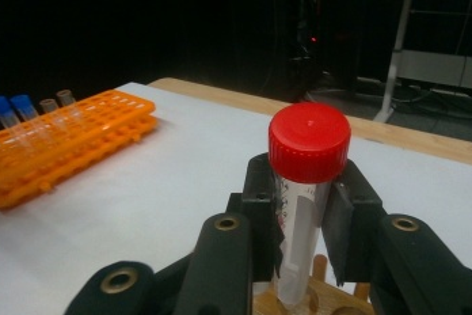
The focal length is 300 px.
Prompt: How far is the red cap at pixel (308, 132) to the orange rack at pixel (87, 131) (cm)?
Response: 42.0cm

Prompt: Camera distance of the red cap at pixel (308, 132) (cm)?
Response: 7.1cm

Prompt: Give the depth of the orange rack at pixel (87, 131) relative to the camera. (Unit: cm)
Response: 40.1cm

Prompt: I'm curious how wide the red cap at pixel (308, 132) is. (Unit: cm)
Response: 1.9cm

